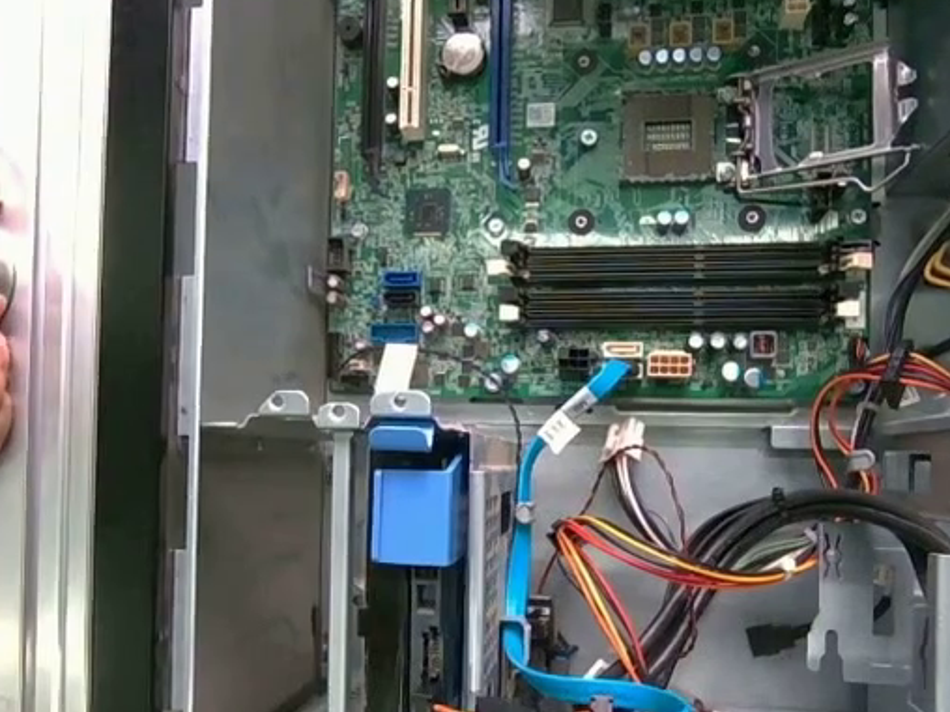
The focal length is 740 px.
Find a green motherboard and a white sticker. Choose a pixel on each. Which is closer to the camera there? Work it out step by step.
Green motherboard: at (543, 219), depth ≈ 33.9 cm
White sticker: at (560, 430), depth ≈ 28.8 cm
Comparison: 28.8 < 33.9
Answer: white sticker
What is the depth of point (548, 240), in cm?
33.8
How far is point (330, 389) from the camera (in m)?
0.355
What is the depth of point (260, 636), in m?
0.293
